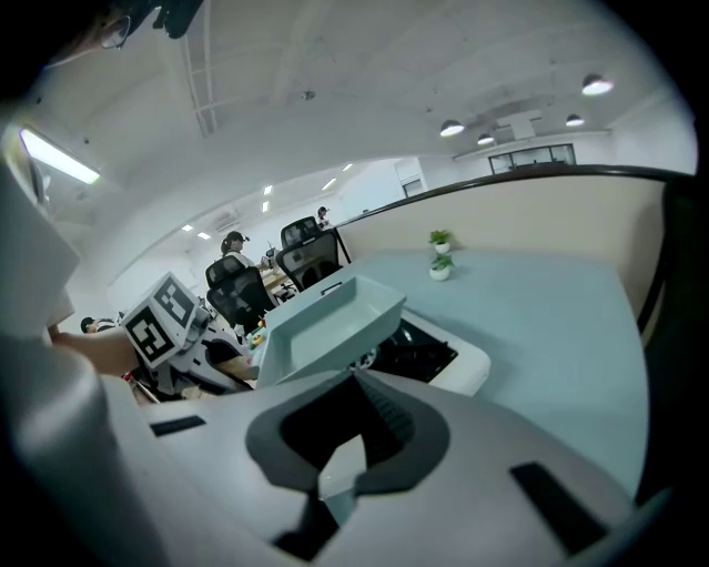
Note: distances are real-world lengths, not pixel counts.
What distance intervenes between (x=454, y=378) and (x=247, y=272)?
5.338 ft

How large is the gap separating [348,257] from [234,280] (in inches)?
41.67

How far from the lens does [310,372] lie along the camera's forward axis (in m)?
0.173

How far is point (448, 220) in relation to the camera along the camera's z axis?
2.098 feet

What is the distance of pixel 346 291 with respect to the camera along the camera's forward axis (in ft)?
1.061

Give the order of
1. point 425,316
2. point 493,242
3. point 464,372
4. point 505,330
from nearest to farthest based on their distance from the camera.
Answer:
point 464,372
point 505,330
point 425,316
point 493,242

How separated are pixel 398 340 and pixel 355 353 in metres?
0.087

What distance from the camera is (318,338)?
0.922 ft

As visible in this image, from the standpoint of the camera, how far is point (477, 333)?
0.281 metres

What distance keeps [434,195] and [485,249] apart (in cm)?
30.6

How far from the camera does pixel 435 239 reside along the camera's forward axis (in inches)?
26.69

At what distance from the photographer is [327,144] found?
263.2 cm

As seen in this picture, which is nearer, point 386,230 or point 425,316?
point 425,316

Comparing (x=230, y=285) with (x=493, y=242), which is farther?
(x=230, y=285)

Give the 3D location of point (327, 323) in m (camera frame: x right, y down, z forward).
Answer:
(-0.050, 0.075, 0.309)

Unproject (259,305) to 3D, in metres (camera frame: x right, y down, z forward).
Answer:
(-0.889, 0.207, 1.436)

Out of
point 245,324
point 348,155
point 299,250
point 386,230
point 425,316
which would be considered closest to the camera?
point 425,316

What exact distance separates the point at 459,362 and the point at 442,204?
0.669 meters

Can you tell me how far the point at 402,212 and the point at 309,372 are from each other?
0.852m

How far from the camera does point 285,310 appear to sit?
31.50 inches

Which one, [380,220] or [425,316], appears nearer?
[425,316]

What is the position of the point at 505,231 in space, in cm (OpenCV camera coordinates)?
(54.5, -18.9, 47.1)

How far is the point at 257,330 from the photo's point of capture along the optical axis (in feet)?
4.409
